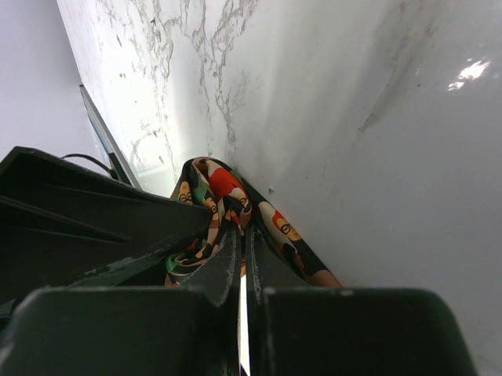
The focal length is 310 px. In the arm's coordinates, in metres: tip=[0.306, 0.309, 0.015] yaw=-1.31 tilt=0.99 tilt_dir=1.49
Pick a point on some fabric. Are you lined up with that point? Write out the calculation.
Fabric: at (209, 184)
Where the gripper would land if lowered straight down: (245, 231)
Offset right in the image ≈ -0.021 m
Offset up in the image ≈ 0.018 m
Image right, in the arm's axes = (cos(yaw), sin(yaw)) = (cos(-1.31), sin(-1.31)) = (0.258, -0.966)
Image up, in the arm's axes = (-sin(yaw), cos(yaw)) = (0.966, 0.258)
Move = offset right × image right + offset up × image up = -0.021 × (0.258, -0.966) + 0.018 × (0.966, 0.258) = (0.012, 0.025) m
Target = tip + move = (0.306, 0.309) + (0.012, 0.025) = (0.318, 0.334) m
Length of the move = √(0.012² + 0.025²) = 0.028 m
Lined up (within 0.02 m)? 0.028 ≥ 0.02, so no
